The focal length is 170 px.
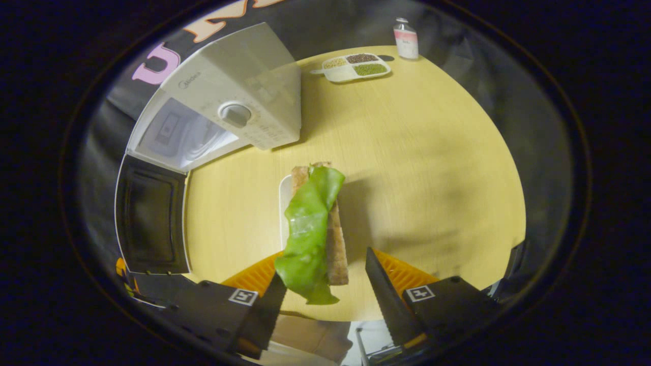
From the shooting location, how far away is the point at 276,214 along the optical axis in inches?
10.19

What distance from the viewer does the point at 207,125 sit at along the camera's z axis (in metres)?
0.338

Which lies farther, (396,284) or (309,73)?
(309,73)

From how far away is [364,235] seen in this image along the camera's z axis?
0.689 feet

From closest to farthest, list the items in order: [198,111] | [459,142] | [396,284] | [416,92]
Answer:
[396,284] < [198,111] < [459,142] < [416,92]

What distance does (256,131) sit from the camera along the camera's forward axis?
0.703 feet

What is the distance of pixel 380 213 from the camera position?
0.211 m

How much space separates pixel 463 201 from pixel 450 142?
4.20 inches

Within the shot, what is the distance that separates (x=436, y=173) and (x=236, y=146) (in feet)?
1.195

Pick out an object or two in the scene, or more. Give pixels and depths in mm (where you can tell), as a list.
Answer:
- wooden table (432, 168): 200 mm
- small white tray (283, 197): 223 mm
- white microwave (244, 96): 140 mm
- small bottle (406, 38)
- green lettuce leaf (313, 229): 109 mm

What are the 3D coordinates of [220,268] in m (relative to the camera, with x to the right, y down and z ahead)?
(-0.245, 0.214, 0.278)

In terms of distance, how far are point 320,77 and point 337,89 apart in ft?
0.271

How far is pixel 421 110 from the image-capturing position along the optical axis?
0.220 meters

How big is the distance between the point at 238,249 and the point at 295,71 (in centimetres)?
45.6

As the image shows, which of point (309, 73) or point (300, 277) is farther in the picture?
point (309, 73)

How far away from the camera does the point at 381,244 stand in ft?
0.656

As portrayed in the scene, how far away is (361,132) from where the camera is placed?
0.807 feet

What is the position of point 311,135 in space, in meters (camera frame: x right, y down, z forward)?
(-0.024, -0.104, 0.273)
